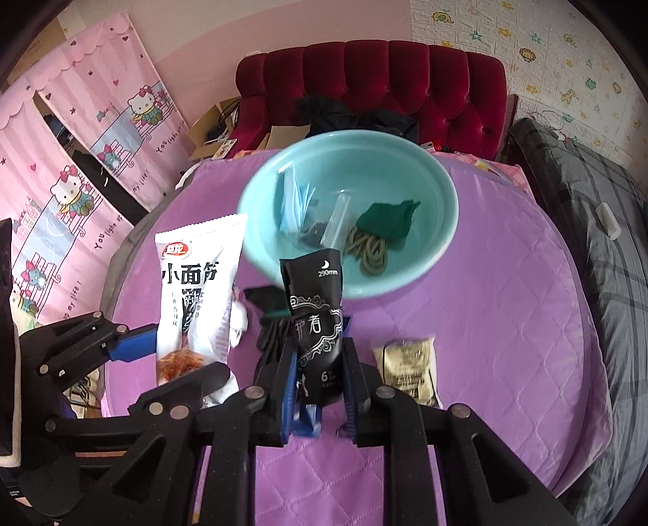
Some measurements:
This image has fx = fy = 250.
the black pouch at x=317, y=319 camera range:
4 inches.
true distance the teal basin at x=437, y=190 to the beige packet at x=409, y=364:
8 inches.
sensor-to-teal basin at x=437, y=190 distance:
11 inches.
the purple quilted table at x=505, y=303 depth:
10 inches.
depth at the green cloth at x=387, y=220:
12 inches.
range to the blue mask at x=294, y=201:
13 inches.
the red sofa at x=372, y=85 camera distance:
31 inches.
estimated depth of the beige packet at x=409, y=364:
10 inches.
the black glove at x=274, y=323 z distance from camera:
11 inches.
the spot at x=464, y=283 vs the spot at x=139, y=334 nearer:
The spot at x=139, y=334.
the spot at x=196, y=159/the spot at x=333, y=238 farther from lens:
The spot at x=196, y=159.
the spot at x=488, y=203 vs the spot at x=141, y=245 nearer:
The spot at x=488, y=203.
